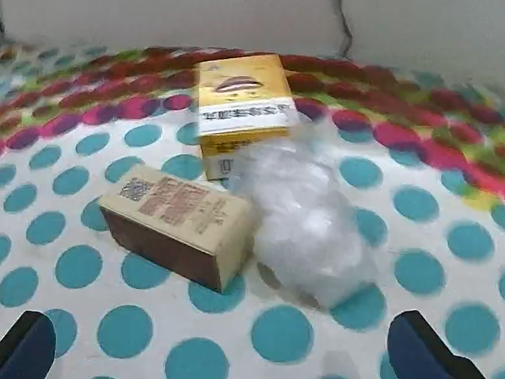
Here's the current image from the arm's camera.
the beige carton seen at [178, 223] width (real):
4.0 cm
the beige carton seen at [178, 223] overall length:
6.7 cm
camera proximity the yellow carton seen at [243, 113] vs the beige carton seen at [178, 223]:
the beige carton
